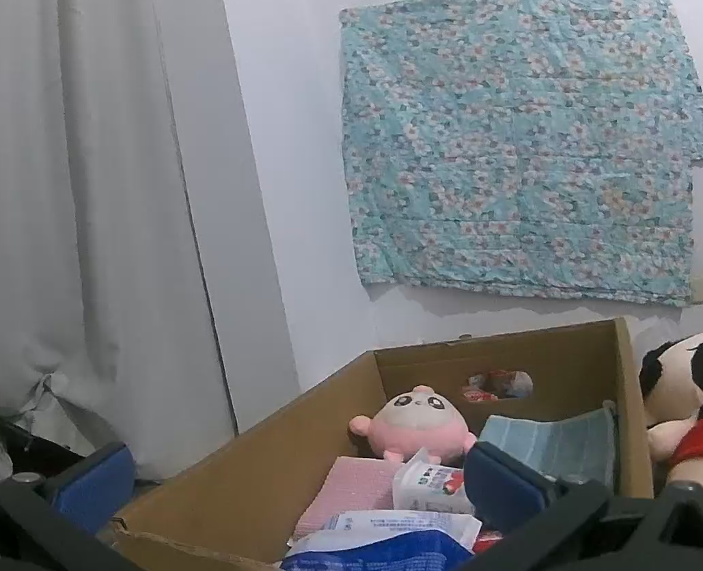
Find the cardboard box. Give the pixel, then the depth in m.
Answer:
[240, 481], 0.366 m

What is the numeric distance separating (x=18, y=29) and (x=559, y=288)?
1997mm

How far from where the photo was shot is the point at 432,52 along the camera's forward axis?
174.1 cm

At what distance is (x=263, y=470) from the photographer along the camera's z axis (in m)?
0.39

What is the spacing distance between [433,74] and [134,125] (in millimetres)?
1068

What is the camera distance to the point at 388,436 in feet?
1.50

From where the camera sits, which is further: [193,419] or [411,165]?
[411,165]

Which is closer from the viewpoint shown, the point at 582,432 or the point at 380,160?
the point at 582,432

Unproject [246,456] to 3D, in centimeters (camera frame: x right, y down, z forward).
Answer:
(-8.2, 13.6, 38.0)

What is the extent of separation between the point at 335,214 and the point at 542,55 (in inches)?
38.14

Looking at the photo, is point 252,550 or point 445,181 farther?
point 445,181

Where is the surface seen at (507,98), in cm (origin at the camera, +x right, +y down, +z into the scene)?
(56.6, -66.9, 167.1)

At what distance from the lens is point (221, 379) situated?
1638 millimetres

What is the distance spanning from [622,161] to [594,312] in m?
0.54

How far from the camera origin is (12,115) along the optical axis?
3.895ft

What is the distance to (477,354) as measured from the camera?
1.698 feet

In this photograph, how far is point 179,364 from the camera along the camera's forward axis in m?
1.53

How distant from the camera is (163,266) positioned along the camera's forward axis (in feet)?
4.96
